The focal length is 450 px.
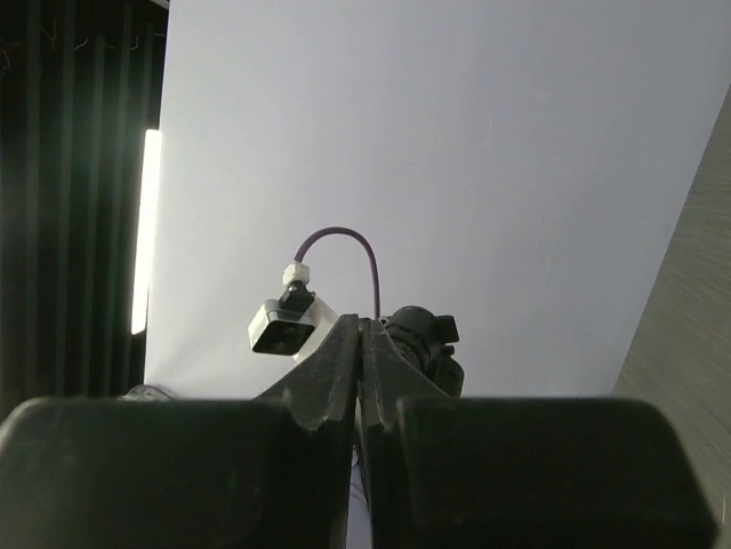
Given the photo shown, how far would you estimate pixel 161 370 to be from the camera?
3.327 feet

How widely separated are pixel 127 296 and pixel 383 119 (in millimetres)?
2320

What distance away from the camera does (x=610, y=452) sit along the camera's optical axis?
0.103 feet

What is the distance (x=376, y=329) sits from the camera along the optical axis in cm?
12.9

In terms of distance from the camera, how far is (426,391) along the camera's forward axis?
0.09 m

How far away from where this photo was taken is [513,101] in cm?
71.7

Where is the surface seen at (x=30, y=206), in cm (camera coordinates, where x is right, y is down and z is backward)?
(-143.6, -28.8, -188.6)

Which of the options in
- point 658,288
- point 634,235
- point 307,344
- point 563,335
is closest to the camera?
point 307,344

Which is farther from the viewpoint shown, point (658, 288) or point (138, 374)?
point (138, 374)

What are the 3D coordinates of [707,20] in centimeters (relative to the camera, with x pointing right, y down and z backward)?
(48.6, -36.3, -63.5)

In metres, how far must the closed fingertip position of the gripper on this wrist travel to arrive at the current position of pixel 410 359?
0.22

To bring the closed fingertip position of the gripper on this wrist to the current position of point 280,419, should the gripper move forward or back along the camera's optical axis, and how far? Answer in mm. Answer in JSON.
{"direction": "back", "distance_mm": 110}

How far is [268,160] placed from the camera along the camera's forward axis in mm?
828

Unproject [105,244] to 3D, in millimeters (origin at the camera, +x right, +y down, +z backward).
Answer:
(-1375, -157, -2333)

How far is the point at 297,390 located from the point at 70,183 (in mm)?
2391

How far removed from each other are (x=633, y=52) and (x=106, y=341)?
8.998 ft

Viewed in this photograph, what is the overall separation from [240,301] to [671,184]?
792 mm

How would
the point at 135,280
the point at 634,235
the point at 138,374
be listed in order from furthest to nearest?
the point at 138,374 → the point at 135,280 → the point at 634,235

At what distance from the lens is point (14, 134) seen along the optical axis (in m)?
1.76

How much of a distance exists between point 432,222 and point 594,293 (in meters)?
0.30

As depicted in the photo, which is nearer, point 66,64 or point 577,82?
point 577,82

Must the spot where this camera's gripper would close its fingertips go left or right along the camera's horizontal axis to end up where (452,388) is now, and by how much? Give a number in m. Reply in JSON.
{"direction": "right", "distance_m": 0.087}

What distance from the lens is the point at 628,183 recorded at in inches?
27.74

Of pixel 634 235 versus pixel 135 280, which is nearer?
pixel 634 235

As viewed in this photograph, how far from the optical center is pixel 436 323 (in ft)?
1.37

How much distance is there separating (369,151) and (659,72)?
459 millimetres

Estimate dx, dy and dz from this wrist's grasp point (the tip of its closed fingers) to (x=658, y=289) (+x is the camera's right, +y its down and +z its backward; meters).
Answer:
(0.429, 0.005, -0.500)
